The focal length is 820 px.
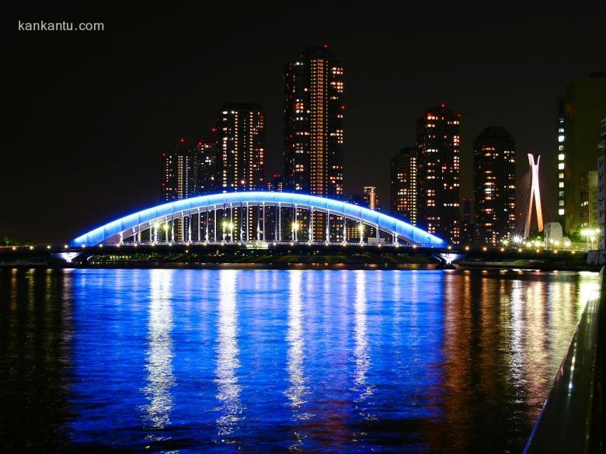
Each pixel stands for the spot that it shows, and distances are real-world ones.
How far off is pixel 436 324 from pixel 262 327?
752 cm

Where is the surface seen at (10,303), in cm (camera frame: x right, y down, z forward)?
(-1686, 443, 4728)

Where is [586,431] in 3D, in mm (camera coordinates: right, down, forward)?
(2590, 1876, 7504)

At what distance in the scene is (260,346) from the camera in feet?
81.3

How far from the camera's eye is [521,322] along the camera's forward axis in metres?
34.1

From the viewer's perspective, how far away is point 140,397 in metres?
16.0

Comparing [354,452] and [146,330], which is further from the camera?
[146,330]

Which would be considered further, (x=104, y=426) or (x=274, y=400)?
(x=274, y=400)

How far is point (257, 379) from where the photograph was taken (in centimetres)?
1838

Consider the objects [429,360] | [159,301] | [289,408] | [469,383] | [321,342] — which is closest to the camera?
[289,408]

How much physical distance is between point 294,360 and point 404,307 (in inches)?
926

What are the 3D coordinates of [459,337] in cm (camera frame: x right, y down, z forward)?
(541, 381, 2834)

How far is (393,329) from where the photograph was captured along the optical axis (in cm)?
3130

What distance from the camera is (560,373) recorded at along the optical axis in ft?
37.0

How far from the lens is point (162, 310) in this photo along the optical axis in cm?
4109

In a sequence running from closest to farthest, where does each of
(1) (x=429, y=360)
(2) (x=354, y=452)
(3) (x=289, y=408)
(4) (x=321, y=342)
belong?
(2) (x=354, y=452) → (3) (x=289, y=408) → (1) (x=429, y=360) → (4) (x=321, y=342)

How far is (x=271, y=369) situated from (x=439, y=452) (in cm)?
840

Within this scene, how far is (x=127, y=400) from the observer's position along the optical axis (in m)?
15.7

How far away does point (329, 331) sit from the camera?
97.1 feet

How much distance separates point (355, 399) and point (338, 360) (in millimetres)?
5659

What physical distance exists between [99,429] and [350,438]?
4.02 meters

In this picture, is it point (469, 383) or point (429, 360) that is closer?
point (469, 383)

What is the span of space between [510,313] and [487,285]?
31.8 m
